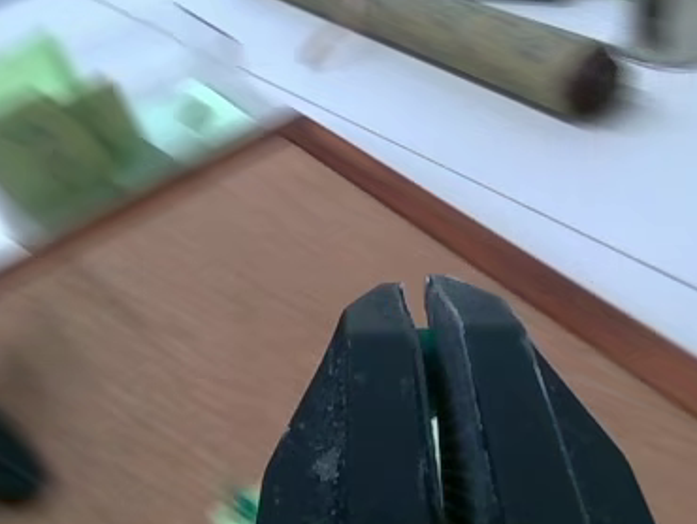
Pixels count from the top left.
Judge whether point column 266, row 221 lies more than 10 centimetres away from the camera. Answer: yep
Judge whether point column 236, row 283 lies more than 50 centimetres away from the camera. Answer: nope
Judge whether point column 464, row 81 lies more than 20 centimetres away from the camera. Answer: yep
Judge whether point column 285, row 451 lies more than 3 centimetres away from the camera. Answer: yep
